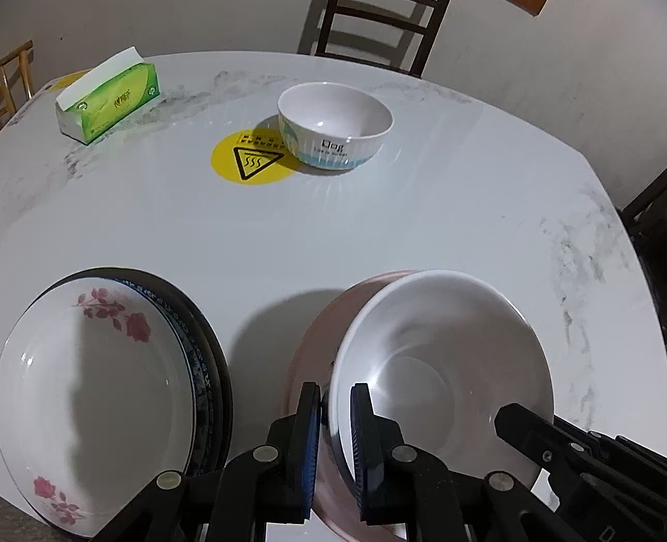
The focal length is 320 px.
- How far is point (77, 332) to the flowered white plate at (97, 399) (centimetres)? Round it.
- Approximately 5 cm
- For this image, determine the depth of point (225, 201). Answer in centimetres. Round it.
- Approximately 28 cm
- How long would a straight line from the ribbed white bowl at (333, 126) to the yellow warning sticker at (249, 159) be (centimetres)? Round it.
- Approximately 11 cm
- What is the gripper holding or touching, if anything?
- The gripper has the rim of a plain white bowl between its fingers.
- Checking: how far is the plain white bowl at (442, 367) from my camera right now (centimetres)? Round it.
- Approximately 16 cm
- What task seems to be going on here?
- Moving or stacking dishes
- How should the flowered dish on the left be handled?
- Grip its rim gently and keep it level
